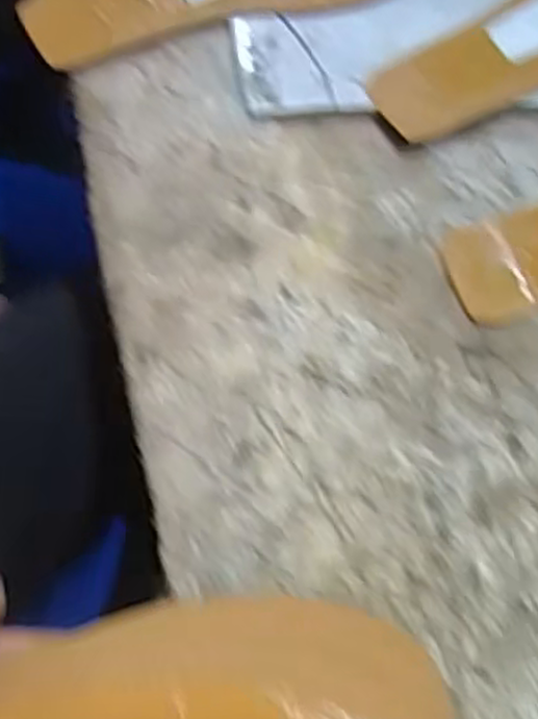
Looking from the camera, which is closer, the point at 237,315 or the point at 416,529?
the point at 416,529

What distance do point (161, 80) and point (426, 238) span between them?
142 mm

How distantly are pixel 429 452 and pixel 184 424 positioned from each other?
9.1 centimetres

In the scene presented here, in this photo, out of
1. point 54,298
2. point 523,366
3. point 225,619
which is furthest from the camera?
point 54,298

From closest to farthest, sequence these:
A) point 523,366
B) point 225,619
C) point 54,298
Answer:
point 225,619 < point 523,366 < point 54,298

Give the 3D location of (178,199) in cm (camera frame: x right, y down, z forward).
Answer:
(-3.8, -6.8, 32.6)

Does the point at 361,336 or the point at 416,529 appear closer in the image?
the point at 416,529

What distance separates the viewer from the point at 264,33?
1.165 ft

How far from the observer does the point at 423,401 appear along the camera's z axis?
11.28 inches

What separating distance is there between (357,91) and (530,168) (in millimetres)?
86

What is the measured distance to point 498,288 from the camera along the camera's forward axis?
0.985ft

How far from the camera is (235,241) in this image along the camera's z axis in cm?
31.7

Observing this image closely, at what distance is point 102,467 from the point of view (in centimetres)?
41.1

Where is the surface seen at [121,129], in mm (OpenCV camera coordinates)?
(-64, -101, 340)

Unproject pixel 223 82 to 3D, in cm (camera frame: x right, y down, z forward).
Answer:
(-2.0, -12.7, 34.8)

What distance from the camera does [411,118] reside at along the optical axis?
0.332m

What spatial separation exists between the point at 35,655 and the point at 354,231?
0.642ft

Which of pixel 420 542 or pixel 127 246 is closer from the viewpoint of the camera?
pixel 420 542

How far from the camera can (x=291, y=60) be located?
35.0 cm

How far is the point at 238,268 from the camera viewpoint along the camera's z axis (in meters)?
0.312

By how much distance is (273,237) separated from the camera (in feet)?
1.047

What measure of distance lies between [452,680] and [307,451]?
0.298ft

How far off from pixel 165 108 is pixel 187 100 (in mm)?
11
